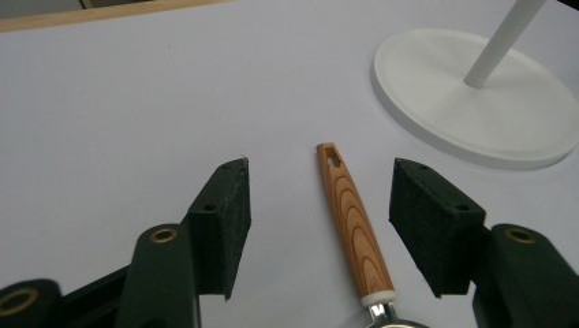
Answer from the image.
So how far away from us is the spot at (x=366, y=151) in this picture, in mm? That's 247 mm.
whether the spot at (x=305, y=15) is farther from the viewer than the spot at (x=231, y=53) yes
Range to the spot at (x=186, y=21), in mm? The depth is 353 mm.
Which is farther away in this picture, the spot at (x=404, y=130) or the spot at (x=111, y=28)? It's the spot at (x=111, y=28).
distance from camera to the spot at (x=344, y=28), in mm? About 371 mm.
